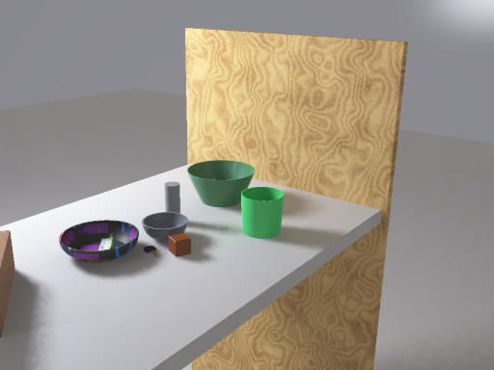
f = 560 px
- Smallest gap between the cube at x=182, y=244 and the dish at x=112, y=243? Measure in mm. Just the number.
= 50
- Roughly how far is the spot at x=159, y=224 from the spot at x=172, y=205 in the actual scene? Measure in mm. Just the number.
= 45
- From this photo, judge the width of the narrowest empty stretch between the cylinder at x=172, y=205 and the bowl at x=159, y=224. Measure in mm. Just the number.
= 17
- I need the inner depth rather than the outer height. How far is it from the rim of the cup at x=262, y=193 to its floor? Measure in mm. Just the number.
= 69
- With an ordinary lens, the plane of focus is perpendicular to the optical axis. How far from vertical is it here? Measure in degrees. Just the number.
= 19
